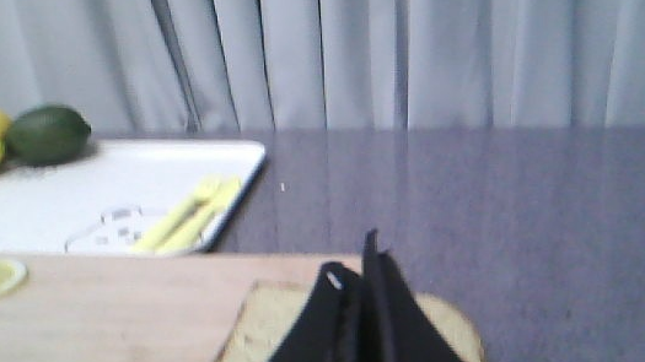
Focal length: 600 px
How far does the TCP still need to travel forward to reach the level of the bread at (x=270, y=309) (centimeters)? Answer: 19.8 cm
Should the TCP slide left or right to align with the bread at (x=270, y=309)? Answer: Left
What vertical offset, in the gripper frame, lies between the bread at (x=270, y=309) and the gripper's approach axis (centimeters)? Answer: Down: 14.7 cm
